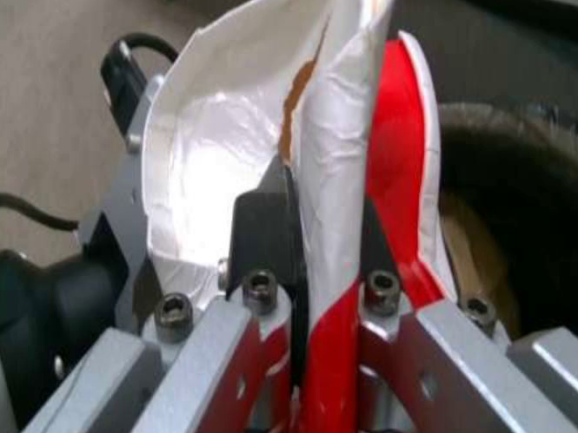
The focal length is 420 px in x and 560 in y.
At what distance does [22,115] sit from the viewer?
2.836 ft

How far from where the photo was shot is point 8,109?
34.81 inches

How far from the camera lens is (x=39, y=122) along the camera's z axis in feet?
2.77

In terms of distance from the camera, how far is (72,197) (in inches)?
29.69

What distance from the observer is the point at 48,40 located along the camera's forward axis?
37.02 inches

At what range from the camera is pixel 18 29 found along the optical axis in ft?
3.25

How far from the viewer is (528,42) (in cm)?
47.0

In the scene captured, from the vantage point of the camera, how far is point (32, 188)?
30.67 inches
